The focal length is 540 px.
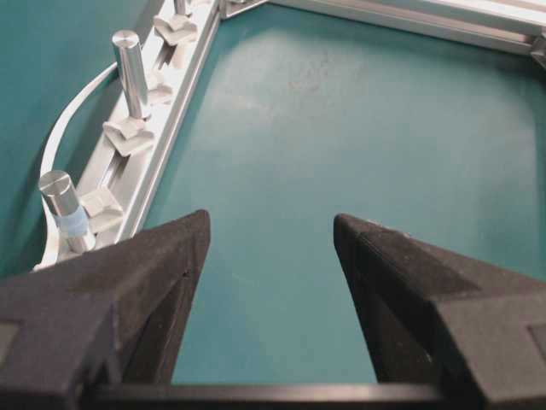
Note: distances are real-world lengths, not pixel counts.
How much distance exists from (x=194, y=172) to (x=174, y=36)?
0.261ft

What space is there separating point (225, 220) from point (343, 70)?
0.440 feet

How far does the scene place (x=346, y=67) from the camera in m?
0.353

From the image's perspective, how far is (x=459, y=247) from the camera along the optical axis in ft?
0.964

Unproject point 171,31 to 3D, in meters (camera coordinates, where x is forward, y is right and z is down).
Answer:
(0.312, -0.053, -0.098)

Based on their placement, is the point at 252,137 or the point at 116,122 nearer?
the point at 116,122

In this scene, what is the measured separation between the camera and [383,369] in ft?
0.411

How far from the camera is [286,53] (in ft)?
1.165

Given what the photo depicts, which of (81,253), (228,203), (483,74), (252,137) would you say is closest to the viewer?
(81,253)

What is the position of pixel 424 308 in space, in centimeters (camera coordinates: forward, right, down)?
(9.5, 2.8, 1.9)

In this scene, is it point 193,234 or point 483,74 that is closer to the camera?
point 193,234

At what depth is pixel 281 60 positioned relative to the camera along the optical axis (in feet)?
1.154

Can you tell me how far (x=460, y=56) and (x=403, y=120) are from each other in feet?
0.245

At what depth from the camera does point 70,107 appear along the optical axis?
315 millimetres

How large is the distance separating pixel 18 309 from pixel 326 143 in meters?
0.254

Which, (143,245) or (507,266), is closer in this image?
(143,245)

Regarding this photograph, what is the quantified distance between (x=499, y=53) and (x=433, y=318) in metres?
0.335

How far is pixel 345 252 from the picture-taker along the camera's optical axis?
0.512ft

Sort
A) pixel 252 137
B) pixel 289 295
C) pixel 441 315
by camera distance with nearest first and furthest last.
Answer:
1. pixel 441 315
2. pixel 289 295
3. pixel 252 137

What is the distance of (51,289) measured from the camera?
0.298ft

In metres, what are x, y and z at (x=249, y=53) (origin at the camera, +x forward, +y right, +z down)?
(0.352, -0.009, -0.096)

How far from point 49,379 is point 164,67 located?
0.259 metres

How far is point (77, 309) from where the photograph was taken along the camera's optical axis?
0.086 meters
